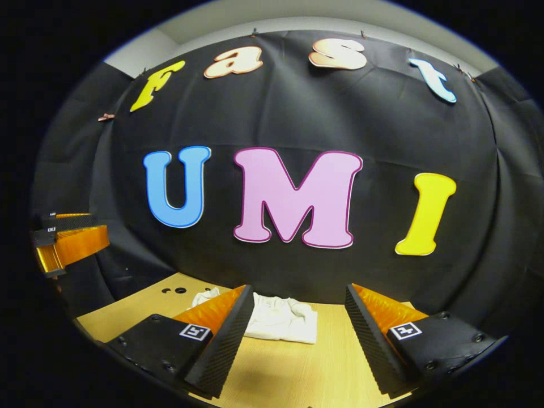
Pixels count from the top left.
Which one is less deep in the scene, the surface at x=266, y=321 or the surface at x=423, y=208? The surface at x=423, y=208.
Which is more close to camera, the surface at x=146, y=236 or the surface at x=253, y=110? The surface at x=253, y=110.
i need the depth for the surface at x=351, y=170 ~45.2 cm.
The surface at x=302, y=336 — depth? ~39.8 cm.
Say the depth of the surface at x=328, y=255. ~51.9 cm.
Can you estimate how far the surface at x=146, y=236 is from the surface at x=423, y=208? ~113.8 cm.
